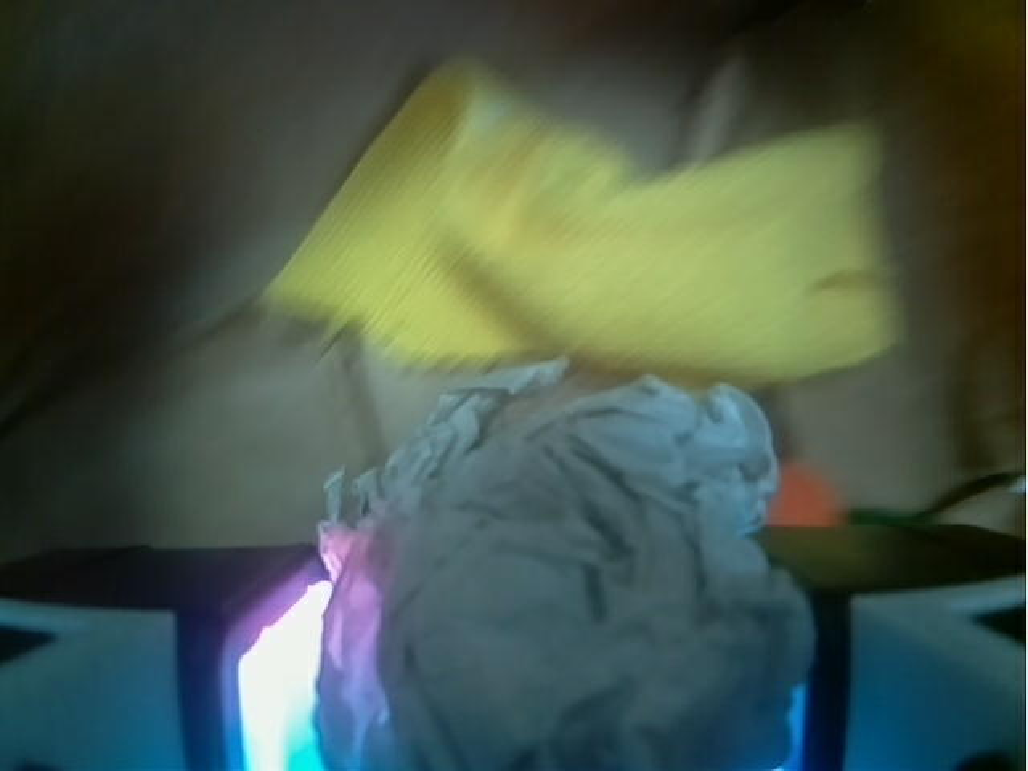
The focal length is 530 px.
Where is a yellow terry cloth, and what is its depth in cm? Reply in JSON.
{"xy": [490, 233], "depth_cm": 11.7}
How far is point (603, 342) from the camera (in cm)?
11.6
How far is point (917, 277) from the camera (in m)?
0.143
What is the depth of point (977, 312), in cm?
14.2
